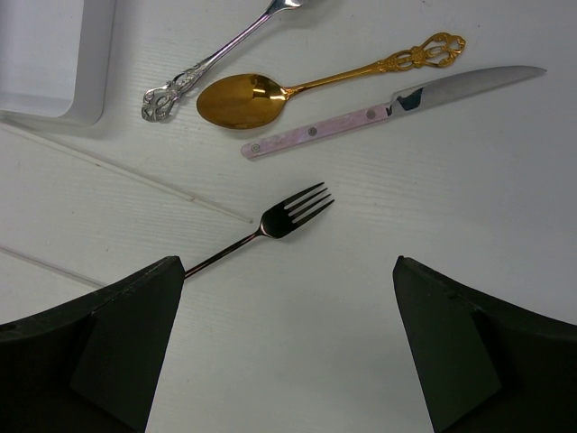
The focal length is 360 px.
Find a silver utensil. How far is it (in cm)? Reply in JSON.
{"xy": [159, 99], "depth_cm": 28.7}
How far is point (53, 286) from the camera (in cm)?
30.4
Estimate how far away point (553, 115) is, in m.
0.264
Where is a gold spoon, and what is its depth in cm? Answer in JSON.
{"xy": [245, 101], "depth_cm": 26.0}
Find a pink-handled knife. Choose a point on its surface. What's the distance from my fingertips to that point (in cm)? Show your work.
Where the fingertips would meet: pixel (285, 264), depth ≈ 14.9 cm
Pink-handled knife: pixel (460, 86), depth ≈ 26.8 cm
Forward = object depth - fingertip depth = 26.8 - 14.9 = 11.9 cm
Right of the fingertips ≈ 13.3 cm
Down from the fingertips ≈ -11.9 cm
Straight-line distance = sqrt(forward^2 + right^2 + down^2) = sqrt(11.9^2 + 13.3^2 + (-11.9)^2) = 21.5 cm
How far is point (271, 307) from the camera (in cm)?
28.9
